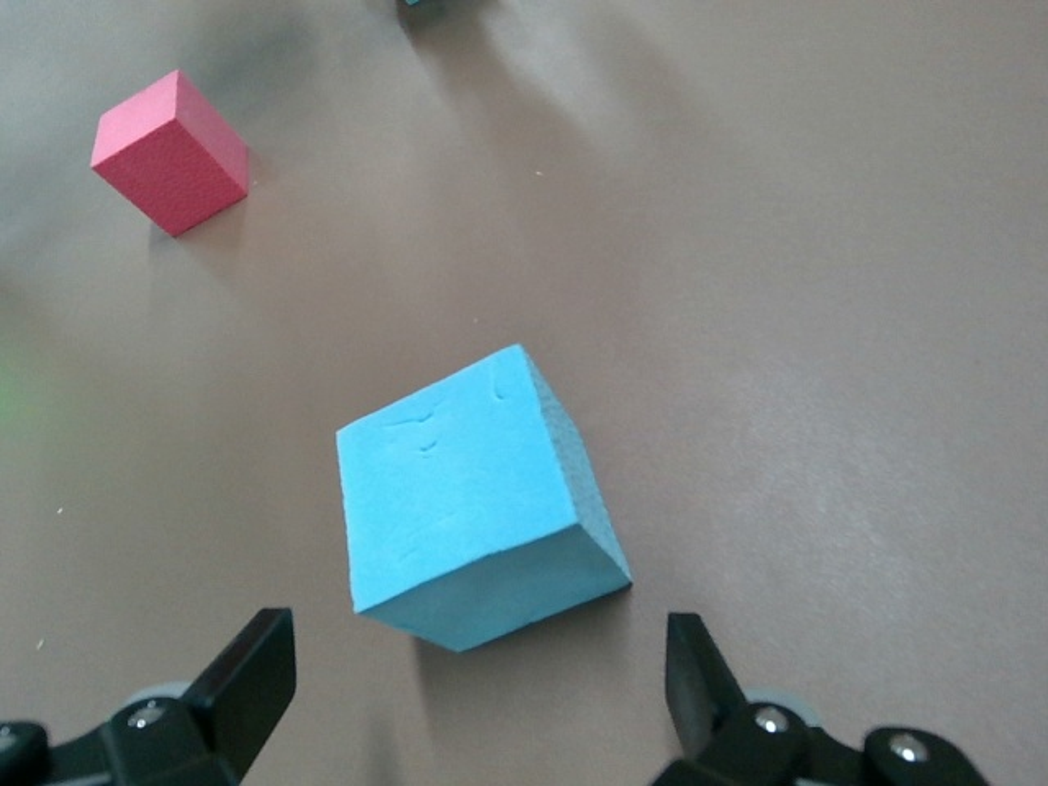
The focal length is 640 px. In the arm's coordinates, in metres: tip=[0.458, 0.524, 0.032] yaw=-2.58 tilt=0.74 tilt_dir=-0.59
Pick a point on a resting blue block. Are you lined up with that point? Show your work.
Resting blue block: pixel (478, 528)
Where the gripper would land, going straight down: (544, 654)
Error right in the image ≈ 0.004 m
Error up in the image ≈ 0.021 m
Image right, in the arm's axes = (cos(yaw), sin(yaw)) = (cos(-2.58), sin(-2.58)) = (-0.846, -0.533)
Image up, in the arm's axes = (-sin(yaw), cos(yaw)) = (0.533, -0.846)
Move = error right · image right + error up · image up = 0.004 · (-0.846, -0.533) + 0.021 · (0.533, -0.846) = (0.008, -0.020) m
Target = tip + move = (0.458, 0.524) + (0.008, -0.020) = (0.466, 0.504) m
Distance to move = √(0.008² + (-0.020)²) = 0.022 m
Lined up (within 0.02 m)? 0.022 ≥ 0.02, so no
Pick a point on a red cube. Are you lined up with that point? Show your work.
Red cube: pixel (169, 151)
Where the gripper would land, going straight down: (544, 654)
Error right in the image ≈ -0.204 m
Error up in the image ≈ 0.280 m
Image right, in the arm's axes = (cos(yaw), sin(yaw)) = (cos(-2.58), sin(-2.58)) = (-0.846, -0.533)
Image up, in the arm's axes = (-sin(yaw), cos(yaw)) = (0.533, -0.846)
Move = error right · image right + error up · image up = -0.204 · (-0.846, -0.533) + 0.280 · (0.533, -0.846) = (0.322, -0.128) m
Target = tip + move = (0.458, 0.524) + (0.322, -0.128) = (0.780, 0.396) m
Distance to move = √(0.322² + (-0.128)²) = 0.347 m
Lined up (within 0.02 m)? 0.347 ≥ 0.02, so no
